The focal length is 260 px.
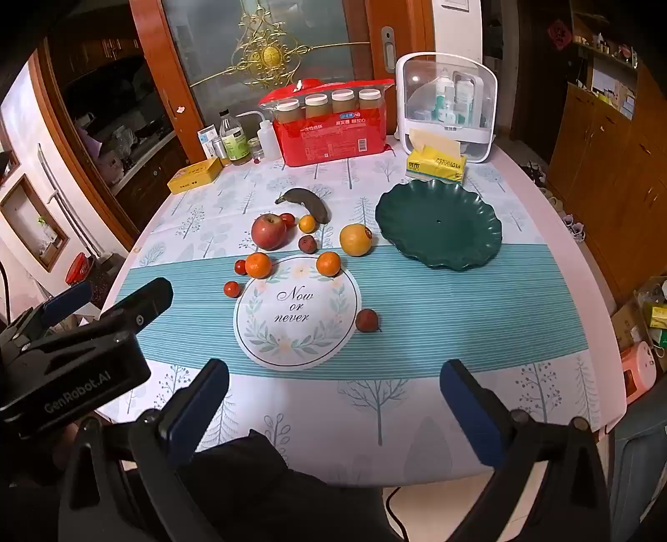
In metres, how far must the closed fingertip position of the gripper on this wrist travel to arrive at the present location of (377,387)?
0.20

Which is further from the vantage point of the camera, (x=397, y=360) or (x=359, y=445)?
(x=397, y=360)

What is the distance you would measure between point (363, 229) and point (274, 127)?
0.39 m

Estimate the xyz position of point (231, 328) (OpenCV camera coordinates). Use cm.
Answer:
(-16.3, 6.5, 37.5)

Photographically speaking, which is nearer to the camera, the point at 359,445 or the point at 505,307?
the point at 359,445

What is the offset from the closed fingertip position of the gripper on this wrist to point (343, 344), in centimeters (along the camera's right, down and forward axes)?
(1.1, 4.1, 20.8)

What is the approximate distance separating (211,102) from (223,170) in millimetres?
264

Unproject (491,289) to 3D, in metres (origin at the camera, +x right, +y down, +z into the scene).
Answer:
(0.246, 0.005, 0.346)

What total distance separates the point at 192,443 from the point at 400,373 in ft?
0.89

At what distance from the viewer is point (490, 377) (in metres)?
0.27

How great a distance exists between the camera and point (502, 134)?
222.8cm

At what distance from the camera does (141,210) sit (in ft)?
4.03

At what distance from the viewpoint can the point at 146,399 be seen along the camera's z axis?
314 millimetres

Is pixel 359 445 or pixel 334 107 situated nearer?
pixel 359 445

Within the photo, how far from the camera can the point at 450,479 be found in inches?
8.34

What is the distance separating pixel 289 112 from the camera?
49.5cm

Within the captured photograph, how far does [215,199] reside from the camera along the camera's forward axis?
0.62m

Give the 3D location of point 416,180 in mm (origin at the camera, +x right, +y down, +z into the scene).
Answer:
(173, -225, 484)

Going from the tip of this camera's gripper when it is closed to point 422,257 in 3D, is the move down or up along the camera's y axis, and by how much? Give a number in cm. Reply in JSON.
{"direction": "up", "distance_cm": 8.2}

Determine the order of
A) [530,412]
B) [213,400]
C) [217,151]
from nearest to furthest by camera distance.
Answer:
[213,400]
[530,412]
[217,151]

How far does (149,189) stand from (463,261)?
1.80m

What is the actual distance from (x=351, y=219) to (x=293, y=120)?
302mm

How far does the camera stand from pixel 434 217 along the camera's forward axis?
1.451 feet

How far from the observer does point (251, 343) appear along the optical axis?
0.36m

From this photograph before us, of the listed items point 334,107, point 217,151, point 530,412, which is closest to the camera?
point 530,412

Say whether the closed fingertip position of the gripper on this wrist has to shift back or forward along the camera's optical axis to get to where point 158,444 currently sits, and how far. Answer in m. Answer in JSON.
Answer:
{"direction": "back", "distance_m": 0.074}

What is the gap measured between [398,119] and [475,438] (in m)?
0.69
